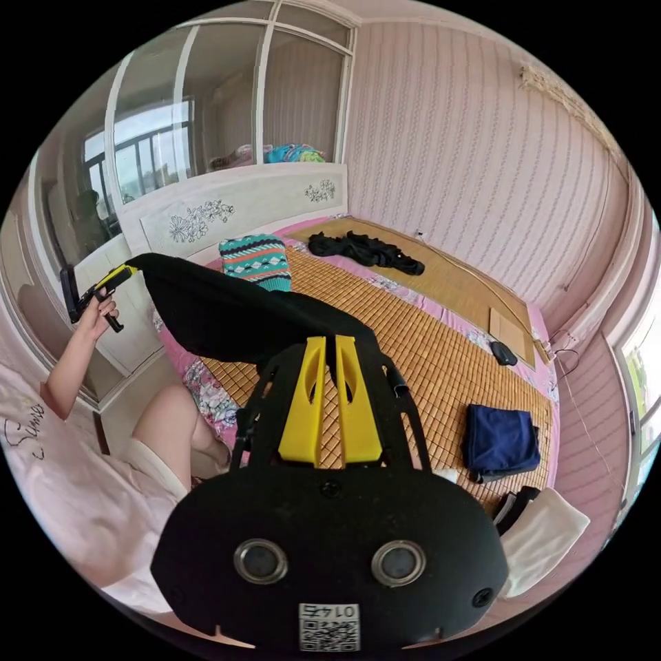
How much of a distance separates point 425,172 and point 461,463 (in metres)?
2.035

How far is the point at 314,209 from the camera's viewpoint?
154.1 cm

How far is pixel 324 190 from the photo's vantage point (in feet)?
4.937

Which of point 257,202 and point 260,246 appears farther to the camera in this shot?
point 257,202

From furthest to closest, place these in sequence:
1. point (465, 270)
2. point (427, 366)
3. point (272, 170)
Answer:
point (465, 270) > point (272, 170) > point (427, 366)

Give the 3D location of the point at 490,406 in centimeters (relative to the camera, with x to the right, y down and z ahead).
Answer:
(65.3, 28.8, 59.4)

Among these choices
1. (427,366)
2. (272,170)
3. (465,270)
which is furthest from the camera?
(465,270)

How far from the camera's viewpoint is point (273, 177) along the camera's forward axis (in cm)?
109.3

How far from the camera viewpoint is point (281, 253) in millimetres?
774

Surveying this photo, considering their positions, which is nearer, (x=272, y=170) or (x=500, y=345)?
(x=500, y=345)

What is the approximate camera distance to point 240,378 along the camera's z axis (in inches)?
23.95

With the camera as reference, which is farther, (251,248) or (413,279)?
(413,279)

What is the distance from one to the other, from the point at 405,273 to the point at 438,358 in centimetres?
65.8

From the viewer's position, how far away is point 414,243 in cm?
153.8

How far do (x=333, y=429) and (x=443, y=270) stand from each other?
134.9cm

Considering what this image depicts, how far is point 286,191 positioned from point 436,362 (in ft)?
5.091

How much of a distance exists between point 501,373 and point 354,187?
81.88 inches

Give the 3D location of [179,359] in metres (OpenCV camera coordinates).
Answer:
(-0.622, 0.095, 0.645)

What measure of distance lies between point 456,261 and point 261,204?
5.460 feet

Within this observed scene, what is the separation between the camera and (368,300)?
940mm

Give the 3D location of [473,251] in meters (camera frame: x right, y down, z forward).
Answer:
(1.298, -0.765, 1.370)

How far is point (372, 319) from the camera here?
85.4 centimetres

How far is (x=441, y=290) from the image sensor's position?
3.523ft
